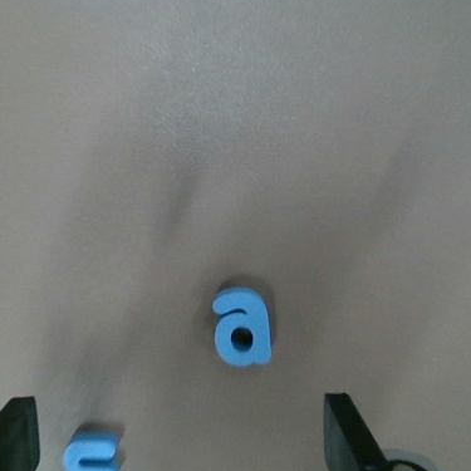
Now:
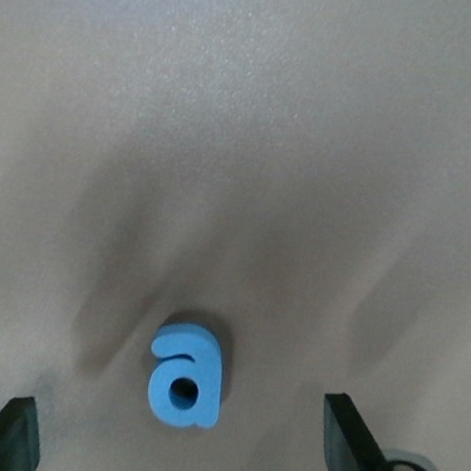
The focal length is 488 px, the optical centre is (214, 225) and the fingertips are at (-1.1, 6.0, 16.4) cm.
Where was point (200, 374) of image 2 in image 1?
[252, 323]
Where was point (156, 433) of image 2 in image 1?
[224, 373]
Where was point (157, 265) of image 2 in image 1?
[209, 243]
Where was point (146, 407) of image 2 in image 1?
[214, 353]
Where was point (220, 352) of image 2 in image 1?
[266, 305]
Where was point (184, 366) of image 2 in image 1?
[239, 318]
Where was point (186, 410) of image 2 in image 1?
[245, 352]
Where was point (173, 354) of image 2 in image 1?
[230, 310]
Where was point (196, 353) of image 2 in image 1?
[247, 307]
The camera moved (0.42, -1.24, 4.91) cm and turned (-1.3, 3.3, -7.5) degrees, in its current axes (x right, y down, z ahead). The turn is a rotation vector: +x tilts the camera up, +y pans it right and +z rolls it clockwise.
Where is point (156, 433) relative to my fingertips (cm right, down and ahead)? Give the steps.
Same point in image 1: (224, 373)
Lens distortion: small
With the camera's turn undone = (224, 373) rotated by (1.3, -3.3, 7.5) degrees = (177, 359)
Shift in y = 359 - 433 = -74 px
Pixels from centre = 359 - 225 = 134 px
Depth = (focal length · move down - pixels from centre · move ahead) / shift = (488 · (-1.24) - 134 · 4.91) / (-74) = (-605.12 - 657.94) / (-74) = -1263.06 / (-74) = 17.1 cm
Right of the camera = (x - centre x) · depth / focal length = (156 - 214) · 17.1 / 488 = -2.0 cm
Down from the camera = (y - centre y) · depth / focal length = (433 - 225) · 17.1 / 488 = 7.3 cm
Offset = (right, down, depth) - fingertips = (-2.0, 7.3, 17.1) - (-1.1, 6.0, 16.4) = (-0.9, 1.3, 0.7) cm
Between the fingers? maybe
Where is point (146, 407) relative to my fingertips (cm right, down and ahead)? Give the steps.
Same point in image 1: (214, 353)
Lens distortion: small
With the camera's turn undone = (214, 353) rotated by (1.3, -3.3, 7.5) degrees = (170, 339)
Shift in y = 339 - 407 = -68 px
Pixels from centre = 339 - 225 = 114 px
Depth = (focal length · move down - pixels from centre · move ahead) / shift = (488 · (-1.24) - 114 · 4.91) / (-68) = (-605.12 - 559.74) / (-68) = -1164.86 / (-68) = 17.1 cm
Right of the camera = (x - centre x) · depth / focal length = (146 - 214) · 17.1 / 488 = -2.4 cm
Down from the camera = (y - centre y) · depth / focal length = (407 - 225) · 17.1 / 488 = 6.4 cm
Offset = (right, down, depth) - fingertips = (-2.4, 6.4, 17.1) - (-1.1, 6.0, 16.4) = (-1.3, 0.4, 0.7) cm
Between the fingers? maybe
